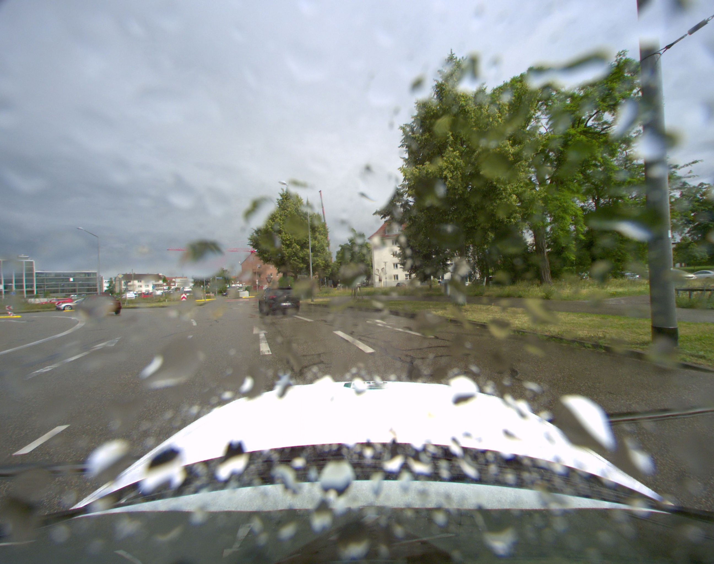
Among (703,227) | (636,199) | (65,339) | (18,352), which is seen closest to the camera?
(18,352)

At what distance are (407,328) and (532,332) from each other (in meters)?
3.37

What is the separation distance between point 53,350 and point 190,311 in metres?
25.8

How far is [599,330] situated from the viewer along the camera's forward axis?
6.60 m

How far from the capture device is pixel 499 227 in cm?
1142

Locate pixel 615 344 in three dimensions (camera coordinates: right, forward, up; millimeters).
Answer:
(5024, 5290, -1259)

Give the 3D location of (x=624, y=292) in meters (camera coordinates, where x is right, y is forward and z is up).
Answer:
(14.68, 14.94, -0.68)

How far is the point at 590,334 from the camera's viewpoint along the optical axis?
607 cm

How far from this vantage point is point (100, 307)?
18.0 m

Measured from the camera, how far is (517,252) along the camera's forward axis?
26.4 m

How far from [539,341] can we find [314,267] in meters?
22.1

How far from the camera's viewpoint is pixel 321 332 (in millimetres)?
8563

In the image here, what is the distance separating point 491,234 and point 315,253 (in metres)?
20.4

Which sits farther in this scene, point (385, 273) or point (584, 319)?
point (385, 273)

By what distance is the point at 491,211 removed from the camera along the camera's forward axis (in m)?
9.87

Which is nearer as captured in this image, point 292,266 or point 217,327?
point 217,327

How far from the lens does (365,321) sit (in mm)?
10814

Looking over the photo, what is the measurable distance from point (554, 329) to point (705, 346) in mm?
2405

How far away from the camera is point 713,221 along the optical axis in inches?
1682

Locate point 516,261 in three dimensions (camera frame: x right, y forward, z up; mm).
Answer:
(16085, 27772, 1931)

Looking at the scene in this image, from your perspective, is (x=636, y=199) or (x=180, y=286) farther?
(x=180, y=286)

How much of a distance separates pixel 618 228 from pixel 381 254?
4498cm

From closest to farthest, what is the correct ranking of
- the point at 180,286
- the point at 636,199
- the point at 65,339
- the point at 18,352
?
1. the point at 18,352
2. the point at 65,339
3. the point at 636,199
4. the point at 180,286
